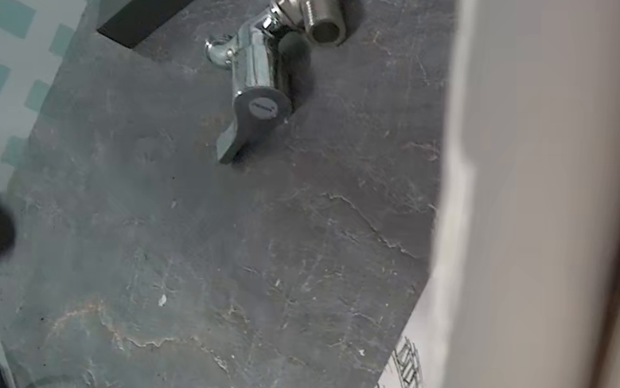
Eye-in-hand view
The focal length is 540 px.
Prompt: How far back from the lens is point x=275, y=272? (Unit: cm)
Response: That's 29.3 cm.

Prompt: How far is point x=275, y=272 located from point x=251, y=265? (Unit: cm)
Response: Close to 2.1 cm.

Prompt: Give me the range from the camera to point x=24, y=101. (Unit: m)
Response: Maybe 0.681 m.

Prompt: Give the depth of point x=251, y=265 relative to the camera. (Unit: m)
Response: The camera is 0.309 m from point x=251, y=265.

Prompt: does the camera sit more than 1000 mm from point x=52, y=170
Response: Nope

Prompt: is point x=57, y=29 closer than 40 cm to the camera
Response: Nope

